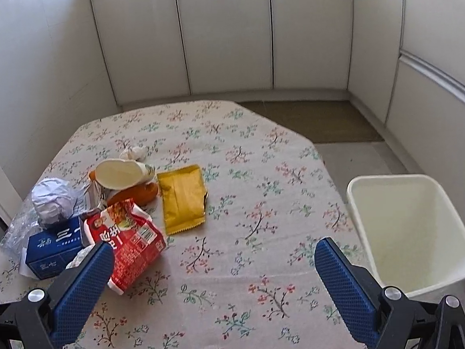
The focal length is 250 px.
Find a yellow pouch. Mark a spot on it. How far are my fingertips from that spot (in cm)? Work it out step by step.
Where the fingertips would meet: pixel (217, 242), depth ≈ 12.9 cm
Yellow pouch: pixel (183, 188), depth ≈ 38.2 cm
Forward = object depth - fingertip depth = 38.2 - 12.9 = 25.3 cm
Right of the fingertips ≈ -5.1 cm
Down from the fingertips ≈ -1.4 cm
Distance = √(forward² + right² + down²) = √(25.3² + (-5.1)² + (-1.4)²) = 25.8 cm
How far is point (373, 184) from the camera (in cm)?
37.0
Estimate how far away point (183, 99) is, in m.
1.191
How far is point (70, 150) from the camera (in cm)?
54.9
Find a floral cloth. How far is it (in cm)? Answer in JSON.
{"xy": [232, 331], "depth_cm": 22.6}
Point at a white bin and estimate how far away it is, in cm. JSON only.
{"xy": [414, 237], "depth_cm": 38.7}
